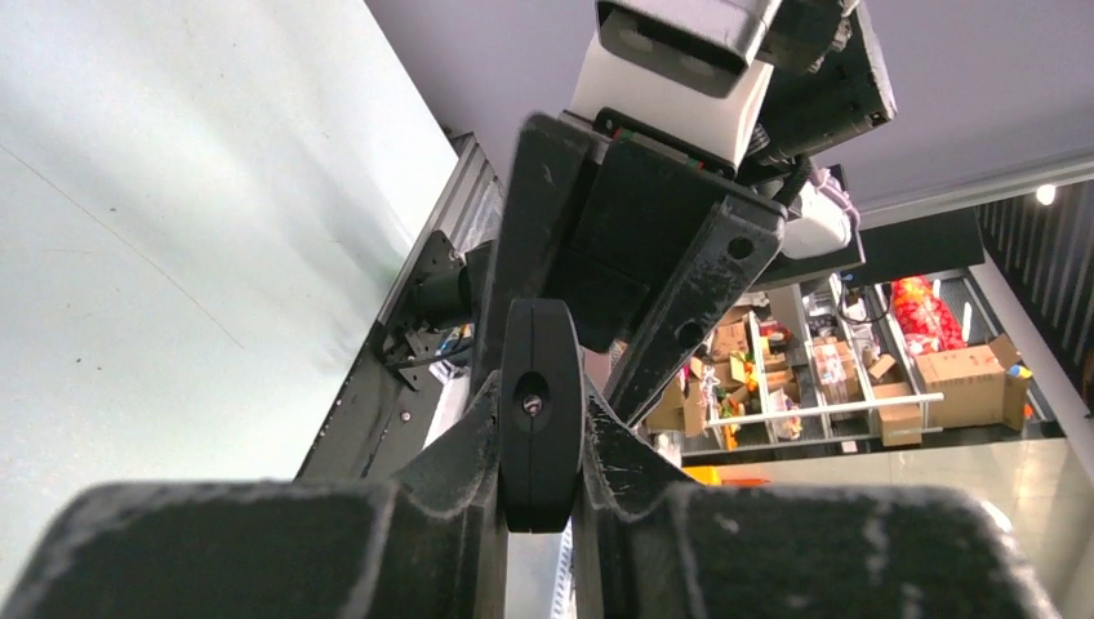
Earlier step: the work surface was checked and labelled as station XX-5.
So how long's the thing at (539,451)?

4.1 cm.

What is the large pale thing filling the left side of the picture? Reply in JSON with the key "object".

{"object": "white tabletop"}

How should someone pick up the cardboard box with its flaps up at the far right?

Support it from underneath with both hands and keep it upright, since its top is open and things could fall out.

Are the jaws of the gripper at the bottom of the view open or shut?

They look closed, with the two sides meeting in the middle.

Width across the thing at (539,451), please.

1.4 cm.

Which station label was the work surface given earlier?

The work surface was labelled station XX-5.

